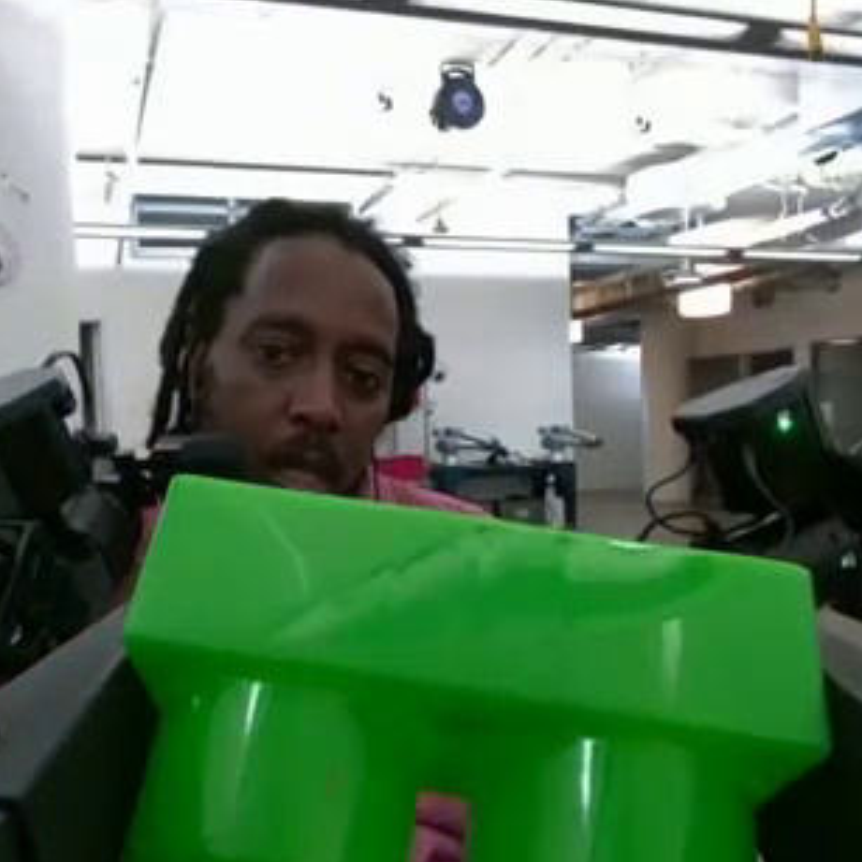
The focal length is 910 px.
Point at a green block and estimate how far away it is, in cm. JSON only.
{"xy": [388, 650], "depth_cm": 7.9}
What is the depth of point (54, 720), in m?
0.074
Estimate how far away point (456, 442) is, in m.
4.986
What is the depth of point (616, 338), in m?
5.548
